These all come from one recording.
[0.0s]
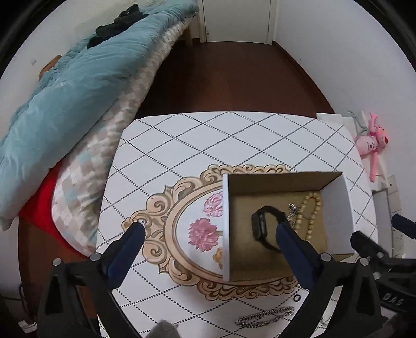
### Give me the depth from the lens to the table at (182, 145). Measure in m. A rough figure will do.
~0.29 m

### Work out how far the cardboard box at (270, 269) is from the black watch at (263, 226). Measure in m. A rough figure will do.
~0.07 m

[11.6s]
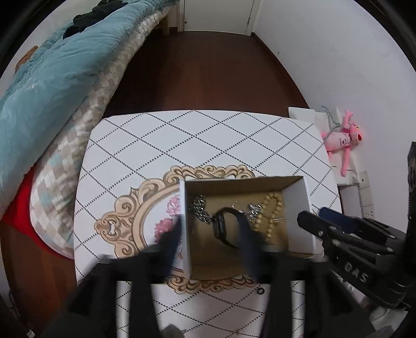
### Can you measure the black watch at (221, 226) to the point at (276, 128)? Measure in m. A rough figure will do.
~0.25 m

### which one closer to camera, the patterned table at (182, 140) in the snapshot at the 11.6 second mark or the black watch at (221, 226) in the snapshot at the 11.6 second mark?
the black watch

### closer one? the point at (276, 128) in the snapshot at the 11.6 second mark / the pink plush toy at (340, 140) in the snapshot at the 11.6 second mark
the point at (276, 128) in the snapshot at the 11.6 second mark

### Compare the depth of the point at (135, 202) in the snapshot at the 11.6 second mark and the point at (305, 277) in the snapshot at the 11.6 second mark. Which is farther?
the point at (135, 202) in the snapshot at the 11.6 second mark

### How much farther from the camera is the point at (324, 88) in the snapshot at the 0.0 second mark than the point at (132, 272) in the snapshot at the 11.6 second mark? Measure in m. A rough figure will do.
0.77 m

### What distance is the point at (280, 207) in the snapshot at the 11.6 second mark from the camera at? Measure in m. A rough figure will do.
~0.26 m

